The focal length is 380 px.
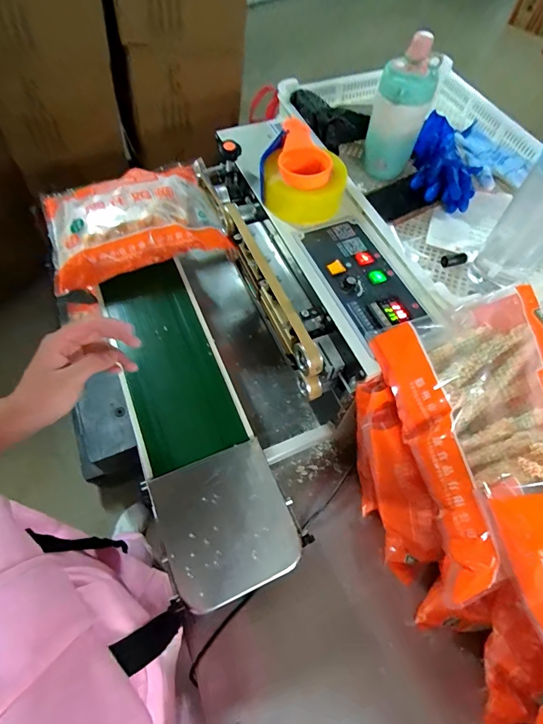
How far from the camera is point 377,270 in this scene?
540 mm

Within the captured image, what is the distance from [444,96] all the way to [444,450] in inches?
30.34

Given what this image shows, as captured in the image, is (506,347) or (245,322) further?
(245,322)

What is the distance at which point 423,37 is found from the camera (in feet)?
1.808

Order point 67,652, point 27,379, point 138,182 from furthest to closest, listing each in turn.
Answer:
point 138,182 → point 27,379 → point 67,652

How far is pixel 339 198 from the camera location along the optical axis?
1.918ft

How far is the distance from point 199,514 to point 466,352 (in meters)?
0.379

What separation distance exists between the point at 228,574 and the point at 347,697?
0.871 feet

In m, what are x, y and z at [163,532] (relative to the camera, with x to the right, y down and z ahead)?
(-0.130, 0.206, 0.462)

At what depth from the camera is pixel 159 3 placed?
3.610 ft

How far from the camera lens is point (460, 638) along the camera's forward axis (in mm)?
547

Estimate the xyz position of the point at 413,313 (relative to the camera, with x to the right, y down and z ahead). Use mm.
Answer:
(187, -63, 504)

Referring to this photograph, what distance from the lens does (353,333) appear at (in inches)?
19.37

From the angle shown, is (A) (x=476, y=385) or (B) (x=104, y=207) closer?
(A) (x=476, y=385)

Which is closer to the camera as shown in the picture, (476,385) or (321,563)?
(476,385)

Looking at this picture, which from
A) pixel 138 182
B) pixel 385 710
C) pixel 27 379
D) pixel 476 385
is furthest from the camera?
pixel 138 182

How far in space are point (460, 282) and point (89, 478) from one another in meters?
1.248

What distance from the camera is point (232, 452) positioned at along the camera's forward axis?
0.516m

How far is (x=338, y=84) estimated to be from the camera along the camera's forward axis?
792mm

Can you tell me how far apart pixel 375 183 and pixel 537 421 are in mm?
477

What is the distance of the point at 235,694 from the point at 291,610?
0.400ft

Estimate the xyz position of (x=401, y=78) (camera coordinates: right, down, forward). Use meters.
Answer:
(0.189, -0.413, 0.560)

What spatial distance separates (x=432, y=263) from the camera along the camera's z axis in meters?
0.601
